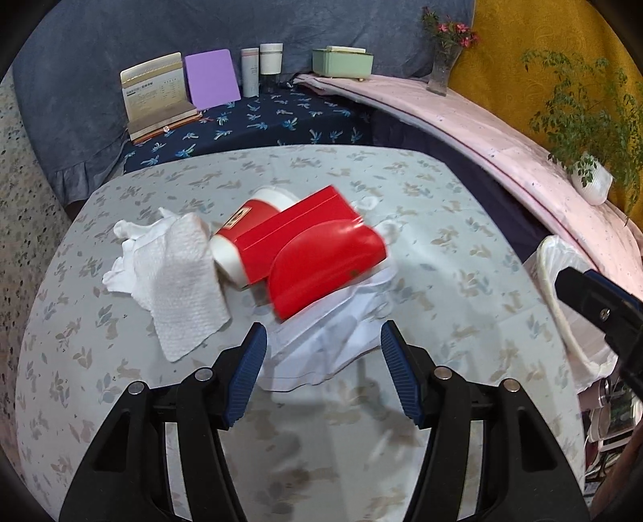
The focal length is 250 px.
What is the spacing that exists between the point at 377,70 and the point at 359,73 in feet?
0.94

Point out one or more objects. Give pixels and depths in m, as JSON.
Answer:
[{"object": "white paper towel", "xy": [177, 273], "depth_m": 0.165}, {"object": "red-and-white paper cup", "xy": [241, 225], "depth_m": 0.193}, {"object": "floral table", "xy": [462, 249], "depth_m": 0.249}, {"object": "red carton", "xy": [322, 249], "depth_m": 0.160}, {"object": "dark blue side table", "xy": [261, 121], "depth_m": 0.538}]

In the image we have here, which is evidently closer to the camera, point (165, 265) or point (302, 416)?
point (302, 416)

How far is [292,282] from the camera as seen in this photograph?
6.36 inches

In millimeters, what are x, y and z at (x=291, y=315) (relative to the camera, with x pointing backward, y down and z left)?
(-170, 38, 22)

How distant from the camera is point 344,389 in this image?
0.16 m

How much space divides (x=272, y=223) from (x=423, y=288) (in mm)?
145

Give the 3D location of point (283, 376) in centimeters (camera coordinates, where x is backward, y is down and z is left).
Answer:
(-15.2, 7.7, 2.6)

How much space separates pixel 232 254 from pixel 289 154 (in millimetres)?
237

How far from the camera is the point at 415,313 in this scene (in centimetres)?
19.7

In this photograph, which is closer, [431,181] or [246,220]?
[246,220]

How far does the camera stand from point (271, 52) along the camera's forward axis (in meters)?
0.61

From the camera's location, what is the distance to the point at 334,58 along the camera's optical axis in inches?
23.92

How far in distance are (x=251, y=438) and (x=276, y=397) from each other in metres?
0.04

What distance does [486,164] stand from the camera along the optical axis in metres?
0.38

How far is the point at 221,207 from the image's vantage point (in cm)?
27.1

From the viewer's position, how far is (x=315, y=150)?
36.7 cm

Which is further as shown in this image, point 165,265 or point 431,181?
point 431,181
